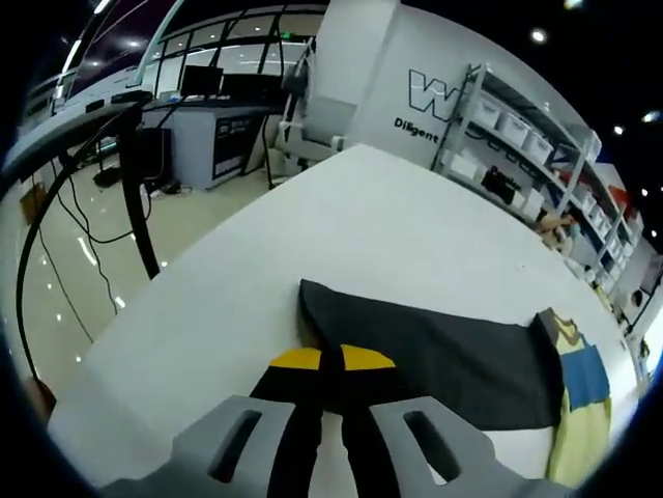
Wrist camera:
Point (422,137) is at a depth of 209.6cm.
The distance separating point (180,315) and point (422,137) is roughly 259.4cm.
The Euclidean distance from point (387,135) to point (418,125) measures 37.2cm.
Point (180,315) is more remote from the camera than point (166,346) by 2.1cm.
